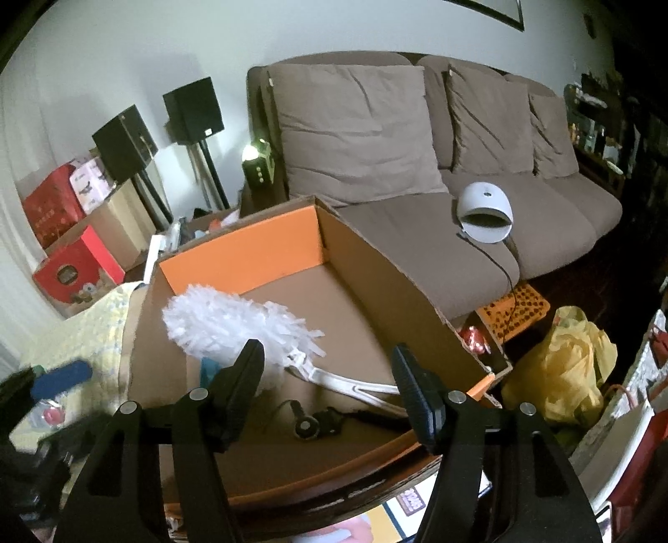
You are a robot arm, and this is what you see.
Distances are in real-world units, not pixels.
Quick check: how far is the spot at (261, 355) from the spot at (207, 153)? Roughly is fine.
957 mm
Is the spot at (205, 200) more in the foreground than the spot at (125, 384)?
no
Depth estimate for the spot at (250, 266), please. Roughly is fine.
349 mm
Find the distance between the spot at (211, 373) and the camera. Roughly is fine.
200 mm
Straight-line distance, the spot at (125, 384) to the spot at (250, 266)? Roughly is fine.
246 mm
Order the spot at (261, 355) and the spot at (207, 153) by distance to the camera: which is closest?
the spot at (261, 355)
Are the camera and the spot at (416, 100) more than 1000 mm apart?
no
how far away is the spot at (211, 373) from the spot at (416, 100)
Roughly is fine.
972 mm
